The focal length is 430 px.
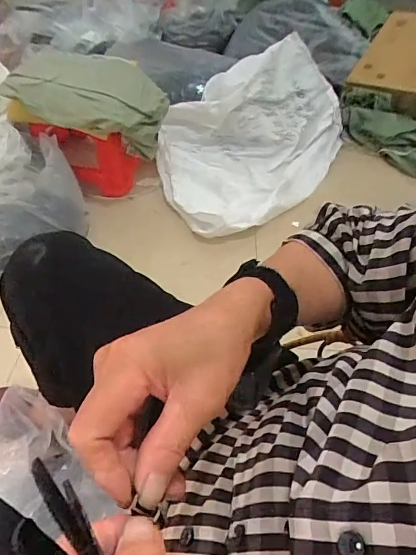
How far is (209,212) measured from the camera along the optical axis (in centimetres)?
123.0

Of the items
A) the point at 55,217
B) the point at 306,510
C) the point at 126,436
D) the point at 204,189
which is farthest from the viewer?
the point at 204,189

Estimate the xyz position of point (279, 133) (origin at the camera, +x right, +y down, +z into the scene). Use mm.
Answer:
(235, -476, 1424)

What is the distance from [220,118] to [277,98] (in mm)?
205

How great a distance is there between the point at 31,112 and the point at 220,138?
0.591 metres

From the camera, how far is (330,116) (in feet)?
4.943

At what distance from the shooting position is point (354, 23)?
62.88 inches

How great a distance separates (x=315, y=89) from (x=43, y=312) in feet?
4.401

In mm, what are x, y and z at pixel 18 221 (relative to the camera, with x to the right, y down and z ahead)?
(-474, -140, 1082)

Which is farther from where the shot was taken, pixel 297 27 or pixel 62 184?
pixel 297 27

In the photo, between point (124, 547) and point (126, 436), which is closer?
point (124, 547)

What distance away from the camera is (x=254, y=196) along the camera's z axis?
4.325 feet

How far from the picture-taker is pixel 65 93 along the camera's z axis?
1113 millimetres

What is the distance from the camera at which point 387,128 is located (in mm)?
1437

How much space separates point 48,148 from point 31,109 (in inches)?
4.06

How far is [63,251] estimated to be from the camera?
49.4 centimetres

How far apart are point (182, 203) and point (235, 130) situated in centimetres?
34.9

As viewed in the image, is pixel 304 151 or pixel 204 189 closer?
pixel 204 189

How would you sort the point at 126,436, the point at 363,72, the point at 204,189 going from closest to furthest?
1. the point at 126,436
2. the point at 204,189
3. the point at 363,72

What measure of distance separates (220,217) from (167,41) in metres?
0.982

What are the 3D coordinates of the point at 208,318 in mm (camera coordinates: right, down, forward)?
(0, 24, 248)

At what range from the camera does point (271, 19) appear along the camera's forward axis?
1.414 metres

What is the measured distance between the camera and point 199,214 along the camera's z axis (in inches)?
47.27
